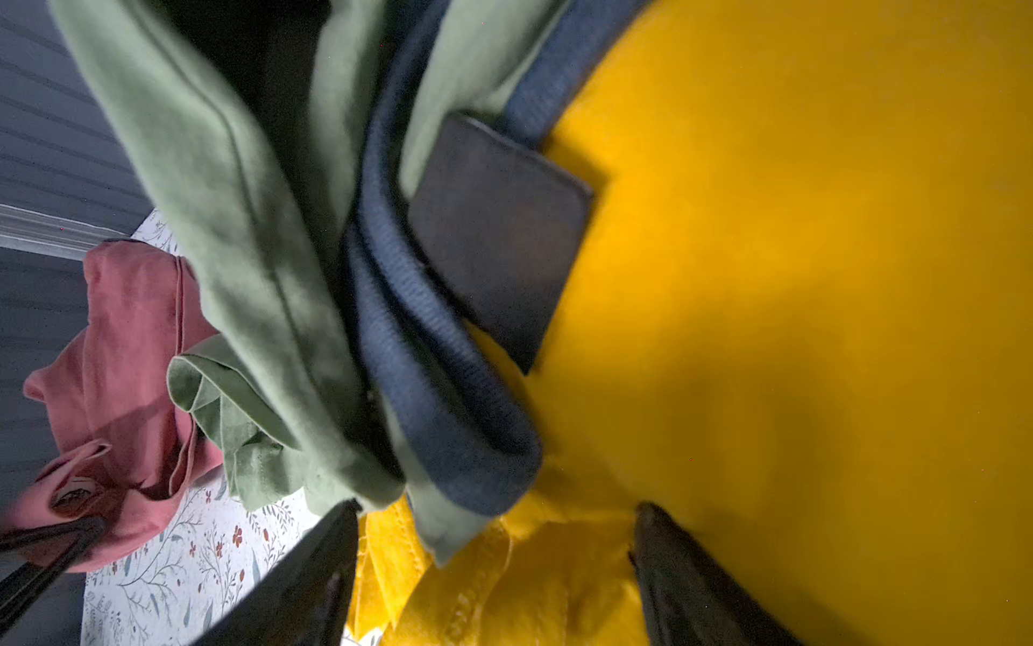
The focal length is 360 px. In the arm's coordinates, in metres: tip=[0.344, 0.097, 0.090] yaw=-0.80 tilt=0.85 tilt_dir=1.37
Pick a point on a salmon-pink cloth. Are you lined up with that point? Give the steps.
Salmon-pink cloth: pixel (128, 358)
Spot straight below the gripper: (494, 521)
Gap right in the picture ≈ -0.408 m
Gap up in the picture ≈ 0.060 m
Picture right, in the arm's axes = (cos(yaw), sin(yaw)) = (cos(-0.80), sin(-0.80)) = (0.697, -0.717)
Picture up, in the arm's axes = (-sin(yaw), cos(yaw)) = (0.717, 0.697)
Move = gap right × picture right + gap up × picture up = -0.408 × (0.697, -0.717) + 0.060 × (0.717, 0.697) = (-0.241, 0.334) m
Goal = tip + move = (0.344, 0.097) + (-0.241, 0.334) = (0.103, 0.431) m
Distance to move = √((-0.241)² + 0.334²) = 0.412 m
Lined up (within 0.02 m)? 0.412 ≥ 0.02, so no
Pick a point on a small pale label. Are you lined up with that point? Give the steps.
Small pale label: pixel (73, 496)
Spot straight below the gripper: (494, 521)
Gap right in the picture ≈ -0.394 m
Gap up in the picture ≈ -0.044 m (as if seen from straight overhead; perspective puts the point's pixel above the landing spot)
Picture right, in the arm's axes = (cos(yaw), sin(yaw)) = (cos(-0.80), sin(-0.80)) = (0.697, -0.717)
Picture up, in the arm's axes = (-sin(yaw), cos(yaw)) = (0.717, 0.697)
Move = gap right × picture right + gap up × picture up = -0.394 × (0.697, -0.717) + (-0.044) × (0.717, 0.697) = (-0.306, 0.252) m
Goal = tip + move = (0.344, 0.097) + (-0.306, 0.252) = (0.038, 0.349) m
Distance to move = √((-0.306)² + 0.252²) = 0.396 m
Lined up (within 0.02 m)? 0.396 ≥ 0.02, so no
